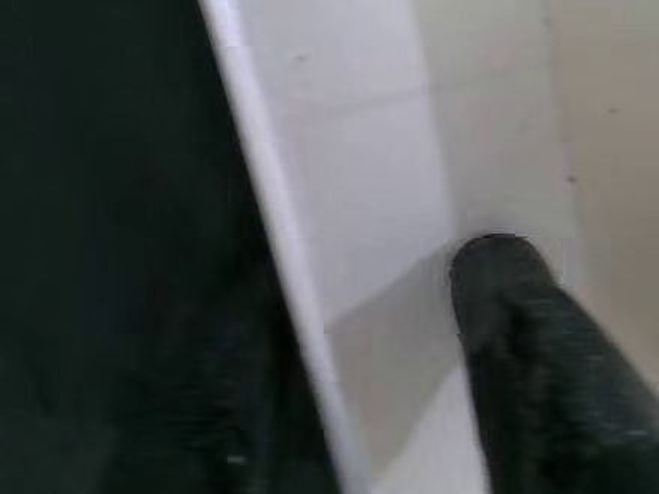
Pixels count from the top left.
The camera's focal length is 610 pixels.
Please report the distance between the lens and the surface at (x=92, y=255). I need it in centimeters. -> Approximately 10.4 centimeters.
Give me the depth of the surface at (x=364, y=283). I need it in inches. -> Approximately 3.9 inches.
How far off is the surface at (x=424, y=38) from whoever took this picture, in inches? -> Approximately 4.1 inches.
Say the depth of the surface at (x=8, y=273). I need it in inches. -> Approximately 4.0 inches.
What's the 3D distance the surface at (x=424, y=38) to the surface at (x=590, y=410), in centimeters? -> Approximately 6.7 centimeters.
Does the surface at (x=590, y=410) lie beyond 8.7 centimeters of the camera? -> No.
